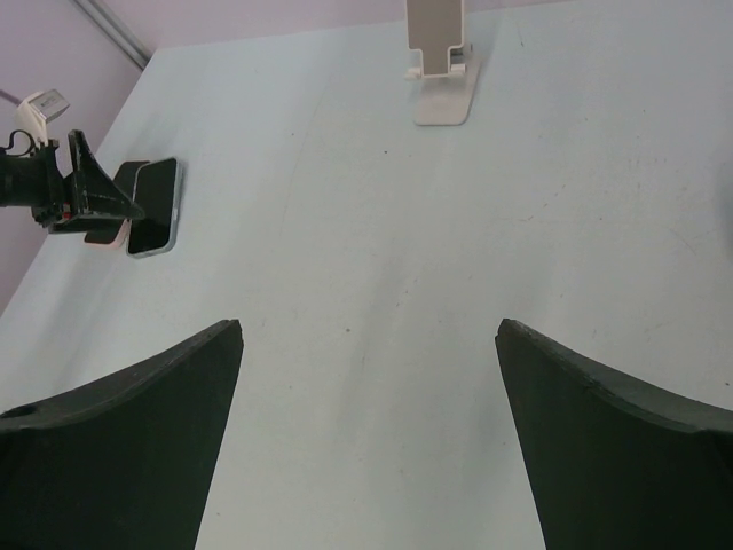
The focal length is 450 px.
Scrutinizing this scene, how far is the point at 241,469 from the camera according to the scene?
0.44 meters

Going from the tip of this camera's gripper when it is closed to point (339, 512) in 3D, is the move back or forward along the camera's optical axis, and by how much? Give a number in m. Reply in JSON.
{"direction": "forward", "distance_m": 0.241}

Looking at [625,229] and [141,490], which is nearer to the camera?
[141,490]

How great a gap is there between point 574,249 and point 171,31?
30.58 inches

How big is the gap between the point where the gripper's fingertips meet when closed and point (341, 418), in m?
0.30

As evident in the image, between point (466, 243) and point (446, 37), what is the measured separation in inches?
8.66

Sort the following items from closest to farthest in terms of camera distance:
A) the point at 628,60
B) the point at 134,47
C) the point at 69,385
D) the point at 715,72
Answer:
the point at 715,72 < the point at 628,60 < the point at 69,385 < the point at 134,47

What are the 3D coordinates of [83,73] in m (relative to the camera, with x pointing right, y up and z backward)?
(-0.506, 0.357, -0.775)

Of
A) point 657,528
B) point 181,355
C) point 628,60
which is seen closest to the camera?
point 657,528

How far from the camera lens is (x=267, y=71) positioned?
27.02 inches

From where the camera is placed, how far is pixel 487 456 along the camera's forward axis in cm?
36.7

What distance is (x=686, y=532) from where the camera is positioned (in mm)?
64

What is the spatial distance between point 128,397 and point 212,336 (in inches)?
1.66

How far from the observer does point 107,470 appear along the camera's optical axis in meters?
0.08

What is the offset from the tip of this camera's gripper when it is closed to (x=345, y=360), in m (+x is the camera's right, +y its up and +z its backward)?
(-0.025, -0.065, -0.298)

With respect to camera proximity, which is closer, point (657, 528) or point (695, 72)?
point (657, 528)

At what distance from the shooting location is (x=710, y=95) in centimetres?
42.3

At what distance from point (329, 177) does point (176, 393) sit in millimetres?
477

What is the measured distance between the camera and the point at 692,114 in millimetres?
422

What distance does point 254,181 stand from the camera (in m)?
0.60

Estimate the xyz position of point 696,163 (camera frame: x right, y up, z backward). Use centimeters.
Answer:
(29.6, 10.4, -40.2)

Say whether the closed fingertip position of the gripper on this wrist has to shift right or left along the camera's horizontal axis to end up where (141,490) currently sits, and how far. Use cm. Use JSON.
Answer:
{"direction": "left", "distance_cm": 4.4}

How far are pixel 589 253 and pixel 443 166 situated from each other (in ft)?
0.60

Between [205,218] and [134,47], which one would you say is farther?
[134,47]

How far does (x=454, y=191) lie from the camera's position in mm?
481

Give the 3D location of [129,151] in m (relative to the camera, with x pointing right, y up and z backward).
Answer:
(-0.398, 0.207, -0.731)

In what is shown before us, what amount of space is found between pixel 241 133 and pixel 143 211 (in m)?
0.18
